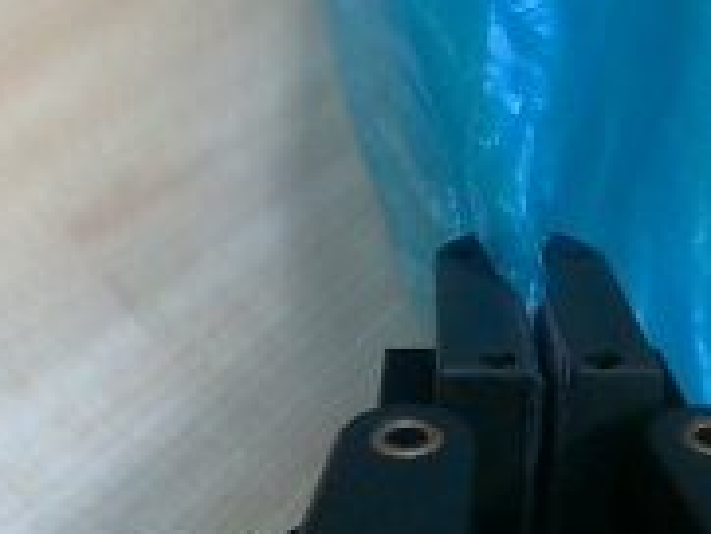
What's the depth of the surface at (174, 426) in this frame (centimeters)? 14.8
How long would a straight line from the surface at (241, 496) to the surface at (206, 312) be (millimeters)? 34
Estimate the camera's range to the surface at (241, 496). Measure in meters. 0.144
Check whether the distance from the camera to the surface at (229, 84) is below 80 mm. no
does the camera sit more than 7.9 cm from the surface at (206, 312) yes
